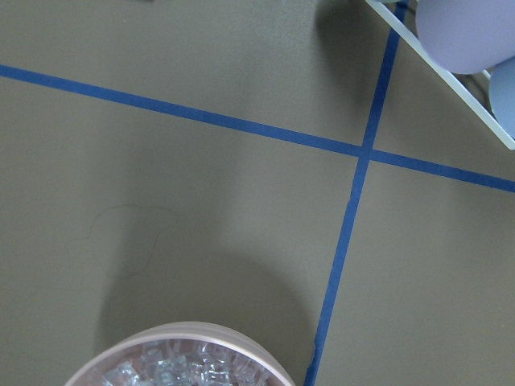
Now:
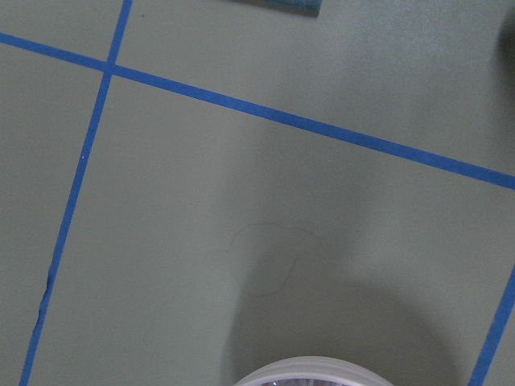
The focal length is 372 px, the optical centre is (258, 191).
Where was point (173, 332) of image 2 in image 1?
[39, 328]
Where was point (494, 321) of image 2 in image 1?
[333, 267]
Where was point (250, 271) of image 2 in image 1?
[113, 254]
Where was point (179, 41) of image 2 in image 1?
[13, 25]
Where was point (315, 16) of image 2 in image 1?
[152, 1]
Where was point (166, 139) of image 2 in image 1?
[9, 129]
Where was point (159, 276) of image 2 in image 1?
[17, 272]
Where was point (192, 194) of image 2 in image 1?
[44, 183]
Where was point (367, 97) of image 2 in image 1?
[207, 77]
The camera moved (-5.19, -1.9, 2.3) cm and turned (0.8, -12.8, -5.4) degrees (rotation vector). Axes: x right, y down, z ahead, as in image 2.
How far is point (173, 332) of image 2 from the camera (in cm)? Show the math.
In image 1: (39, 328)
Lens distortion: small
With the camera's turn undone = (39, 328) rotated by (-0.8, 12.8, 5.4) degrees = (128, 304)
Disparity in x = 128 - 173 = -45 px
Pixels from centre = 128 - 258 = -130 px
Depth = (focal length * move right - pixels from centre * move ahead) / disparity = (372 * (-5.19) - (-130) * 2.3) / (-45) = (-1930.68 - (-299)) / (-45) = -1631.68 / (-45) = 36.3 cm
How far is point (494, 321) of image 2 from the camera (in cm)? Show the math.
In image 1: (333, 267)
Lens distortion: small
With the camera's turn undone = (333, 267) rotated by (-0.8, 12.8, 5.4) degrees = (417, 290)
Disparity in x = 417 - 494 = -77 px
Pixels from centre = 417 - 258 = 159 px
Depth = (focal length * move right - pixels from centre * move ahead) / disparity = (372 * (-5.19) - 159 * 2.3) / (-77) = (-1930.68 - 365.7) / (-77) = -2296.38 / (-77) = 29.8 cm
